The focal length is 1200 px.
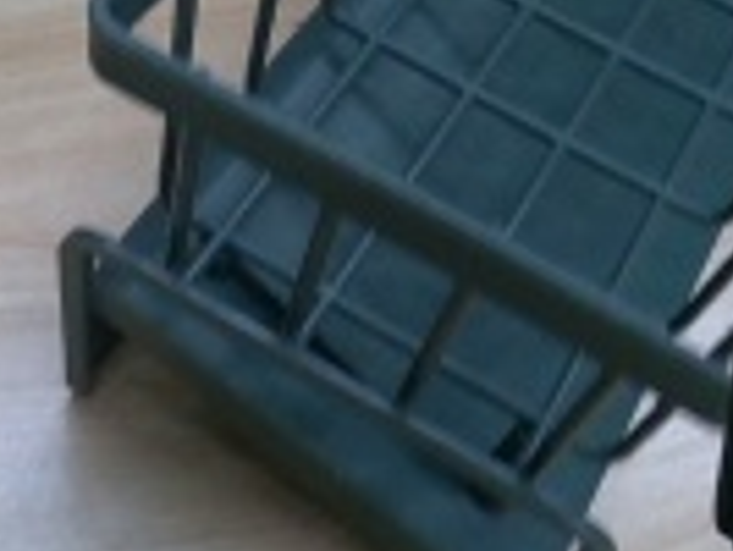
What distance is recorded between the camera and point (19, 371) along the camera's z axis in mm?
224

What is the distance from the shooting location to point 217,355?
0.200 m

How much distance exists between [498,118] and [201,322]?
7.7 cm

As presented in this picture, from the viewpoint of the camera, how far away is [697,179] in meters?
0.242

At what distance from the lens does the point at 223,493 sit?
0.726 feet

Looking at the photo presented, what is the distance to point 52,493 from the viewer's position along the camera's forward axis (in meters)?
0.213

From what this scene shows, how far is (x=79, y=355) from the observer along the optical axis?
8.35 inches

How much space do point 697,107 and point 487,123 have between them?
4.6 cm

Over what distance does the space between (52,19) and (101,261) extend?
0.098 m

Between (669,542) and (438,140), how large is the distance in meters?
0.089

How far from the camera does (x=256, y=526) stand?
219 millimetres

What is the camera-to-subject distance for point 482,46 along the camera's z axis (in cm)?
24.7

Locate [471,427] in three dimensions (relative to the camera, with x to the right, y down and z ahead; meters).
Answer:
(0.017, 0.026, 0.210)

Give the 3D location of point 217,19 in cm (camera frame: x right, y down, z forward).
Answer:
(-3.6, -6.0, 28.1)

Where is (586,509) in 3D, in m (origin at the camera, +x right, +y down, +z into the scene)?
(0.038, 0.041, 0.215)

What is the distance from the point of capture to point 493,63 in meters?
0.245
